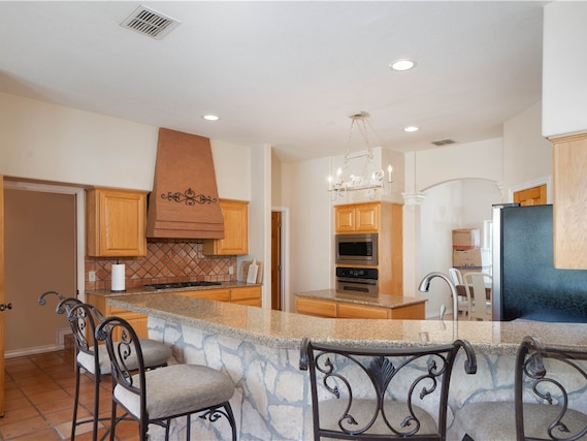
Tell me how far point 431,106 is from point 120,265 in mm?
3701

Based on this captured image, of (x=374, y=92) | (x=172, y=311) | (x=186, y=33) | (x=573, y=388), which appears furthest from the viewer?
(x=374, y=92)

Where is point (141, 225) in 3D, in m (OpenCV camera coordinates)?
(-1.76, 0.06, 4.87)

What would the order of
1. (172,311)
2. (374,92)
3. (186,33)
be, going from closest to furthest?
(172,311), (186,33), (374,92)

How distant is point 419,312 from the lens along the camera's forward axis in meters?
4.16

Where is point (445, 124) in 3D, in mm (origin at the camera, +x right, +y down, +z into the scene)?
(1726, -1092, 4783)

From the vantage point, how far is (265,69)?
130 inches

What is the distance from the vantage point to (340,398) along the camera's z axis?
1746mm

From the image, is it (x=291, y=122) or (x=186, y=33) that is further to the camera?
(x=291, y=122)

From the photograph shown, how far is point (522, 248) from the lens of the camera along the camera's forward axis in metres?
2.92

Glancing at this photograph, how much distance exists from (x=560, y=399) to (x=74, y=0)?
3090mm

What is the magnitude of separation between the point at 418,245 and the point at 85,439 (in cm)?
478

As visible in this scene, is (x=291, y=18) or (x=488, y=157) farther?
(x=488, y=157)

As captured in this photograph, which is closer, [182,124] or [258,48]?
[258,48]

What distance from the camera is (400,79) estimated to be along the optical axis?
3487 millimetres

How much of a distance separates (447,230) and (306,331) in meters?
7.47

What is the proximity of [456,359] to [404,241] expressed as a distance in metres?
4.62

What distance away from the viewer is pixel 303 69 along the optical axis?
3.29m

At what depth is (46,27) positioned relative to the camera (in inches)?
105

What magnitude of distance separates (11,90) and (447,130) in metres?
4.56

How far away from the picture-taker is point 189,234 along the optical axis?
5.10 m

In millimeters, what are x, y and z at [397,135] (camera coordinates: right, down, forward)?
(1316, -1069, 5311)

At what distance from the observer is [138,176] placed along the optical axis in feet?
15.8
